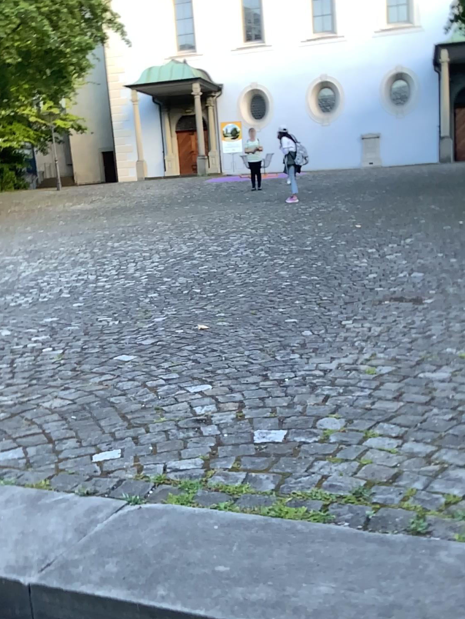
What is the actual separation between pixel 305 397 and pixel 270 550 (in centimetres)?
108

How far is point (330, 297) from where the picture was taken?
4.41 metres

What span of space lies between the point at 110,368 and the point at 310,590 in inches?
78.6

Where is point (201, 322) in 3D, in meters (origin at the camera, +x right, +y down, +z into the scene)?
(-0.18, 0.08, 3.95)

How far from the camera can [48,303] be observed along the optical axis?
492 cm

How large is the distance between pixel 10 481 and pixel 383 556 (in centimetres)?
106

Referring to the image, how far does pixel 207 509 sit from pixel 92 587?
353mm

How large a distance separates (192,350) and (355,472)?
1.69 m

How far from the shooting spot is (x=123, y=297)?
4933mm

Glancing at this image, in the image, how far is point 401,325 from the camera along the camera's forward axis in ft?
11.3

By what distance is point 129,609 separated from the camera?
3.94 feet

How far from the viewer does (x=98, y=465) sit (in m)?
1.88

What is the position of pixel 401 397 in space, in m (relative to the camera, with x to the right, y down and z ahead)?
(0.58, 0.30, 2.27)

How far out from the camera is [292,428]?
2.05m

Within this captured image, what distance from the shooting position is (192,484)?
5.56 ft

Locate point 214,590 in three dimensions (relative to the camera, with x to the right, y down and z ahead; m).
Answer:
(-0.03, 0.51, 1.20)

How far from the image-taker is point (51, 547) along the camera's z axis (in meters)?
1.43
